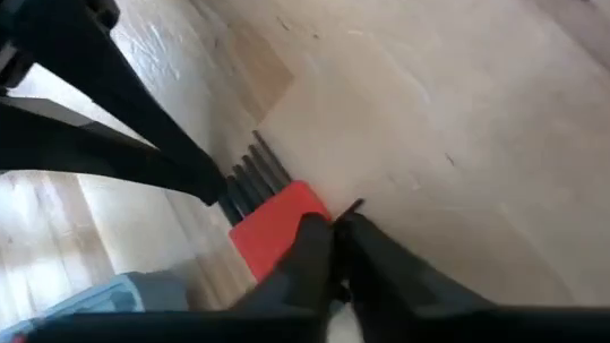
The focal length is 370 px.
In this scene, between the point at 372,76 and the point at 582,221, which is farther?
the point at 372,76

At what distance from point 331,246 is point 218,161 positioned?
0.191ft

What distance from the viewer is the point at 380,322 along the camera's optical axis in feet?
0.272

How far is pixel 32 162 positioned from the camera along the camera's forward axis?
0.315ft

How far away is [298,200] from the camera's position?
0.105 m

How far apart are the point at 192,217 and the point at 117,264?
0.246 feet

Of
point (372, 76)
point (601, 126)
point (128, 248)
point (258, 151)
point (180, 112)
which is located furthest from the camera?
point (128, 248)

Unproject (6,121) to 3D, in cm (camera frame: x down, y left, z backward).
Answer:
(-1.2, 7.2, -8.9)

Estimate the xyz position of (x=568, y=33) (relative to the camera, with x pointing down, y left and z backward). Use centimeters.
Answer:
(-2.5, -4.8, -6.6)

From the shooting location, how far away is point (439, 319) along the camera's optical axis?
5.6 centimetres

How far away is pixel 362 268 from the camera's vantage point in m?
0.087

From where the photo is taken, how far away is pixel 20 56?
0.088 metres

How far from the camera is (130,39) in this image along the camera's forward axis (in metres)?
0.159

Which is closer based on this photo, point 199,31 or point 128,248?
point 199,31

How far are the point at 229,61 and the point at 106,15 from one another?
1.47 inches

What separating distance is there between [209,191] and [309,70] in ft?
0.176

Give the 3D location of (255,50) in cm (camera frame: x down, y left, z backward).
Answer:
(-3.8, 1.5, -11.4)

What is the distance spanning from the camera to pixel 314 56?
0.331ft

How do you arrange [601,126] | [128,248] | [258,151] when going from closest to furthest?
1. [601,126]
2. [258,151]
3. [128,248]

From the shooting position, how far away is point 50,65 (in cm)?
8.8

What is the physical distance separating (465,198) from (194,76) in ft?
0.334
